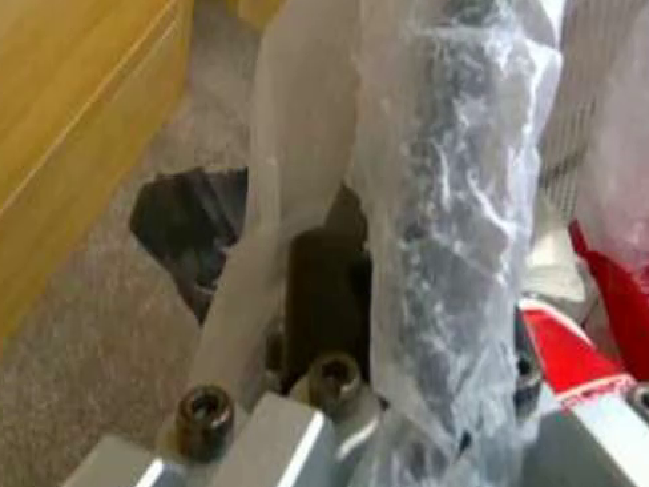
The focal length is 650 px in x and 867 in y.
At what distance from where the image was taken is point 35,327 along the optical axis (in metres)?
0.388

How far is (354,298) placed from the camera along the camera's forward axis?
0.115m

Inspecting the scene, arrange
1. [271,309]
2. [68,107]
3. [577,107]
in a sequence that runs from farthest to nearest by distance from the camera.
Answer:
[68,107] > [577,107] > [271,309]

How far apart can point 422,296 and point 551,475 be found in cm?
2.7

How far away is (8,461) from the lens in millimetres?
355

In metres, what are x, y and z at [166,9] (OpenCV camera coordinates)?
(-0.103, -0.114, 0.416)

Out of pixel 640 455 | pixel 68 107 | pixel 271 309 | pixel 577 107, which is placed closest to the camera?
pixel 640 455

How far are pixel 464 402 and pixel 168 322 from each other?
13.57 inches

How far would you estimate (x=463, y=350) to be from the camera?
9.5cm

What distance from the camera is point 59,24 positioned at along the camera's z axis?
1.273 feet

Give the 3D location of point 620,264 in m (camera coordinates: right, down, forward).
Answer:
(0.101, 0.005, 0.223)

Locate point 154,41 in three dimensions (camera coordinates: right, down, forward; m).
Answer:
(-0.109, -0.097, 0.411)

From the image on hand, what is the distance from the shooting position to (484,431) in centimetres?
9.7

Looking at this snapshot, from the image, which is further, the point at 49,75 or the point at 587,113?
the point at 49,75

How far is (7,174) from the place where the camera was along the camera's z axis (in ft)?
1.100

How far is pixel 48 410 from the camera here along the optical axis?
372mm

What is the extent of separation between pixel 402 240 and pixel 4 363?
34.7 centimetres

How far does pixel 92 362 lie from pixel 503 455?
33.9 centimetres

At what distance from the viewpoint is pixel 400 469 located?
95 millimetres

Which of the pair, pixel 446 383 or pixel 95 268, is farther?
pixel 95 268

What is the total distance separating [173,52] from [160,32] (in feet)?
0.090

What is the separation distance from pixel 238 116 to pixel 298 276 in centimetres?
39.6

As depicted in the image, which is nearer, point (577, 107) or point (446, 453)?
point (446, 453)
